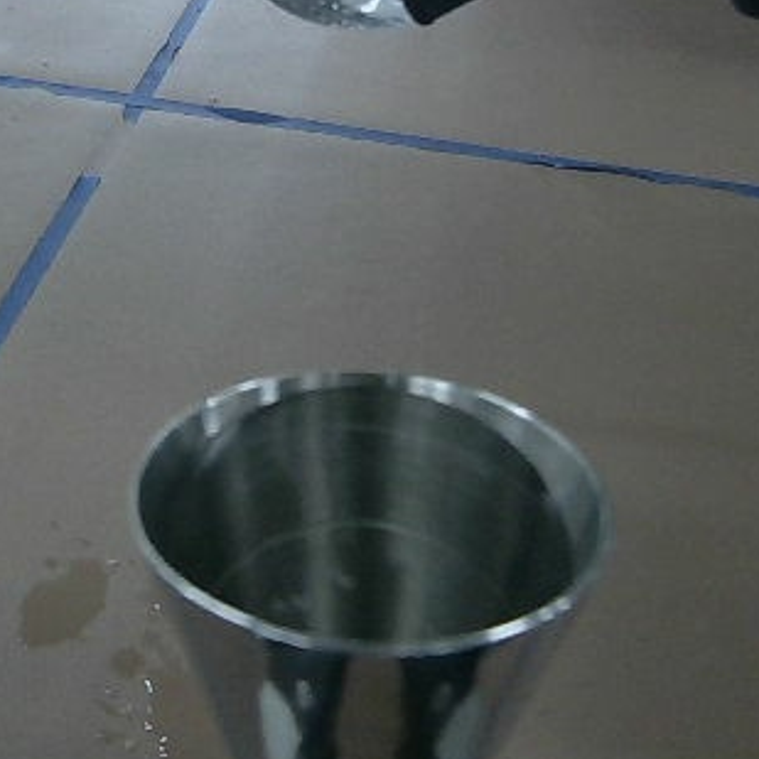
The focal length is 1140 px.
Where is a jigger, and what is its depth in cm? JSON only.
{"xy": [374, 546], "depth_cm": 13.0}
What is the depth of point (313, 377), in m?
0.13
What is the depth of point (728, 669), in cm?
33.3
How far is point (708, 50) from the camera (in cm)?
65.4
